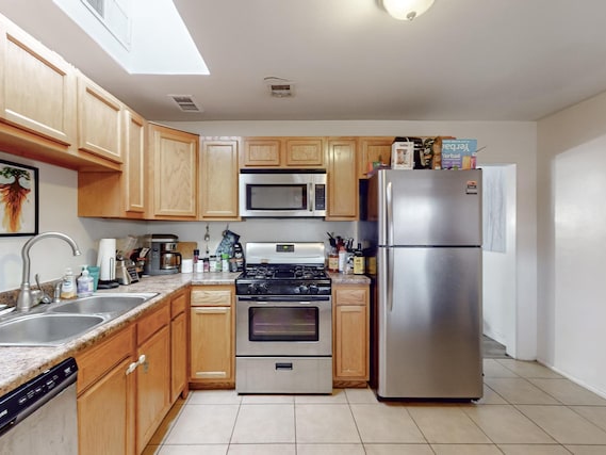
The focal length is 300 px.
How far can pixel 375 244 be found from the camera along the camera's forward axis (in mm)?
2442

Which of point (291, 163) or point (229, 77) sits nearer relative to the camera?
point (229, 77)

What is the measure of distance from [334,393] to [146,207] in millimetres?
2145

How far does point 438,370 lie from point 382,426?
606 mm

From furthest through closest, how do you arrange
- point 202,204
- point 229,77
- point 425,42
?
1. point 202,204
2. point 229,77
3. point 425,42

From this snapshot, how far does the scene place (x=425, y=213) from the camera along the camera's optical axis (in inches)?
90.5

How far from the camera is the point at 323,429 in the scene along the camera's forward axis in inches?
78.9

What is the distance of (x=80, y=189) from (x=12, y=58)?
105cm

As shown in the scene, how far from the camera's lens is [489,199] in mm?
3881

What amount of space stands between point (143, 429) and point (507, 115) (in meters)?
3.87

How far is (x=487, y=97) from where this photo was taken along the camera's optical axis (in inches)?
102

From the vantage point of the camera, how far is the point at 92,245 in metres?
2.23

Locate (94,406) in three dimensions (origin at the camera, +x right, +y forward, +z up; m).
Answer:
(-0.87, 1.20, -0.74)

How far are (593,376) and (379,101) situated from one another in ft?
9.42

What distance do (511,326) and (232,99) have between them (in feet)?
11.7

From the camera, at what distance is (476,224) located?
2313 mm

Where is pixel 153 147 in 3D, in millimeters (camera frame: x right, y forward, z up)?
(-1237, 2421, 660)

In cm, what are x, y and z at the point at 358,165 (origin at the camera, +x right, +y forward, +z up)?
(51, 284, 58)

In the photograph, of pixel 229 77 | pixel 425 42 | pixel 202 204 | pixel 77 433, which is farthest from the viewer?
pixel 202 204

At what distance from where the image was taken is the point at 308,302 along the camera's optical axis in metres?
2.42

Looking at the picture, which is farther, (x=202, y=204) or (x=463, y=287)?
(x=202, y=204)

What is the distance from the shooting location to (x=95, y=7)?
5.41 feet

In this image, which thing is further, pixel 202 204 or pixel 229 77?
pixel 202 204
